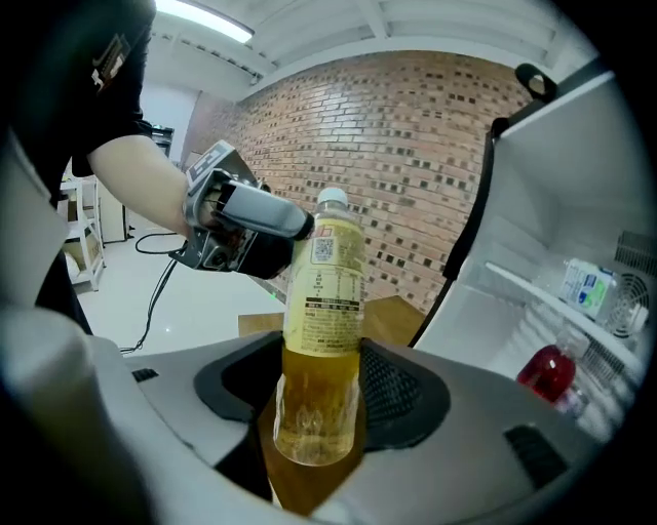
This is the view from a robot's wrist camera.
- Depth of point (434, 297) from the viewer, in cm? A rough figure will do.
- Around 82 cm
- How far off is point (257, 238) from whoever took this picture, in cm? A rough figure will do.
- Around 15 cm
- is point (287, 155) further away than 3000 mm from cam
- No
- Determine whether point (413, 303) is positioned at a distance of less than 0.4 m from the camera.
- No
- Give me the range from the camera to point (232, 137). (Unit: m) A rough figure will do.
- Around 1.79 m
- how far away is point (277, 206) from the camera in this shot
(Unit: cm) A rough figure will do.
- Around 11 cm
